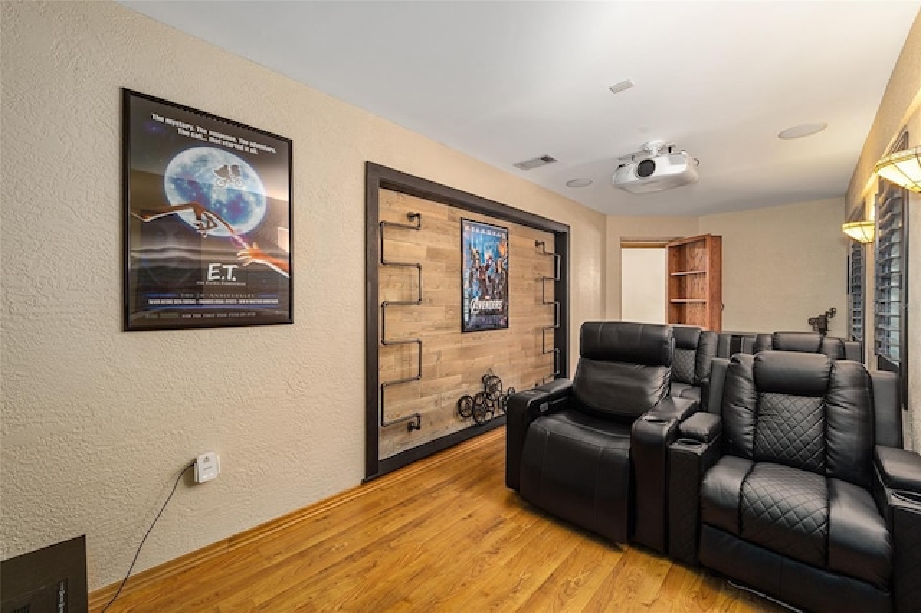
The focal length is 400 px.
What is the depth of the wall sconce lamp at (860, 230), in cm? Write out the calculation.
Edge pixels: (842, 231), (874, 231)
True size ≈ 23.8 cm
Size in the image = 874 - 842 = 32 px
Distance = focal length · true size / size in the image = 400 · 23.8 / 32 = 297.5 cm
